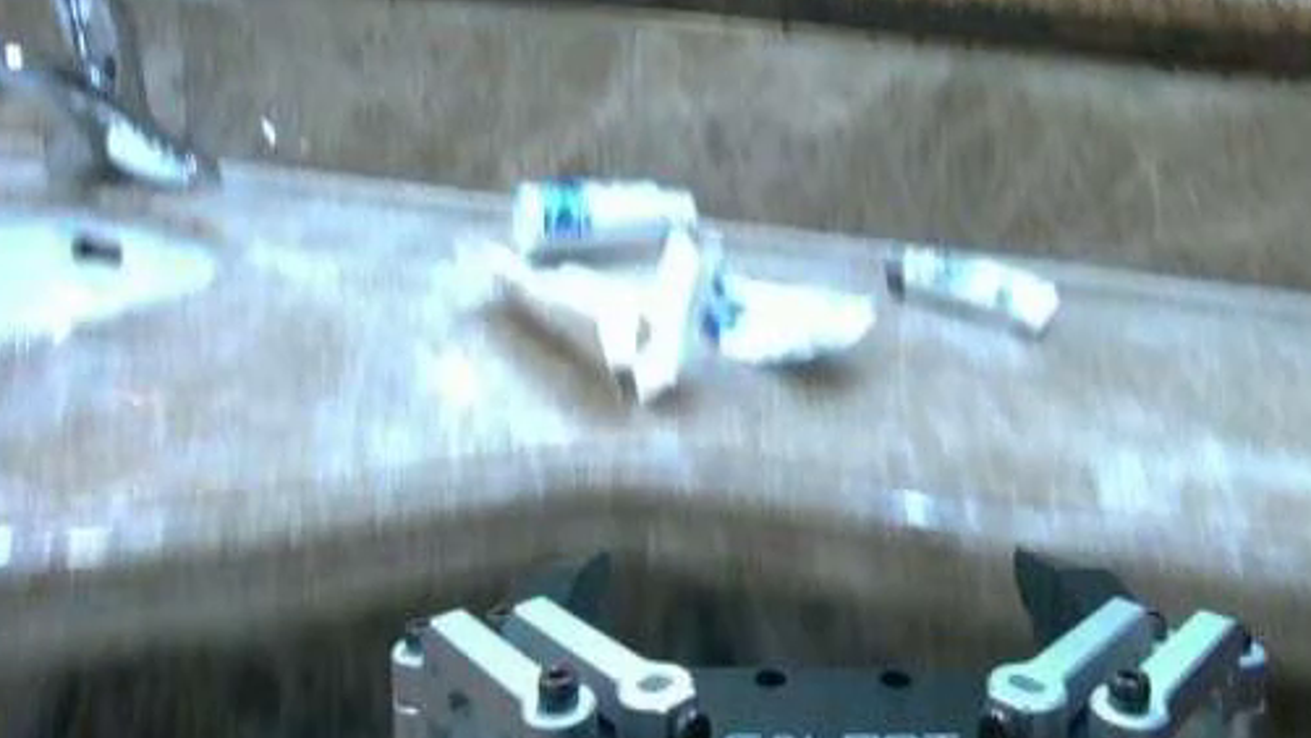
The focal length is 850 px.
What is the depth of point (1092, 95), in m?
0.66
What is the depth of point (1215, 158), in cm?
65.1
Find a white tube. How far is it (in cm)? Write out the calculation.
Position in the image: (956, 281)
Edge pixels: (889, 262), (1054, 311)
Apparent size = sqrt((1054 - 889)^2 + (311 - 262)^2) = 172 px
Physical size: about 11.3 cm
Depth = focal length * physical size / apparent size = 850 * 11.3 / 172 = 55.8 cm
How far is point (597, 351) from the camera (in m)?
0.45
